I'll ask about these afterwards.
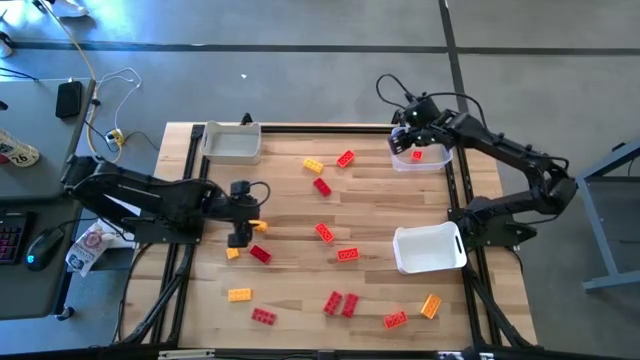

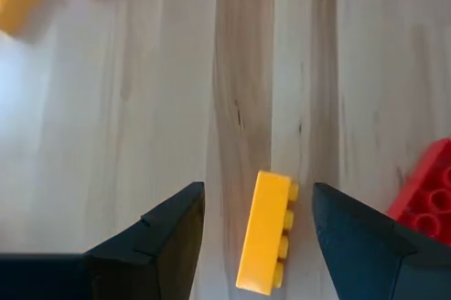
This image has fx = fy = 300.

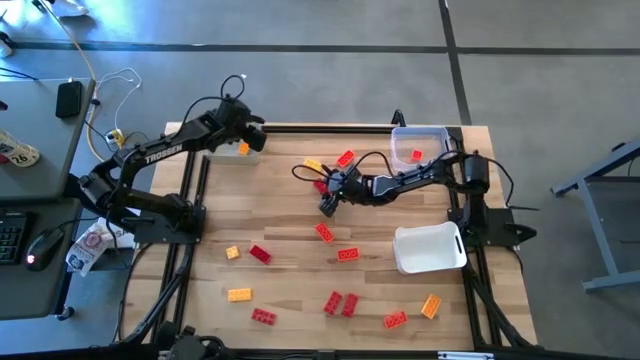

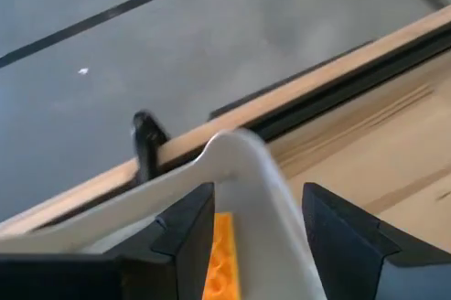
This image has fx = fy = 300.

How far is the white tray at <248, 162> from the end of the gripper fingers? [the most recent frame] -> About 4.6 inches
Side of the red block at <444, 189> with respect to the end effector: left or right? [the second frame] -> Right
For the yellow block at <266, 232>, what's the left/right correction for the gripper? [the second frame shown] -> Right: 0.3 inches
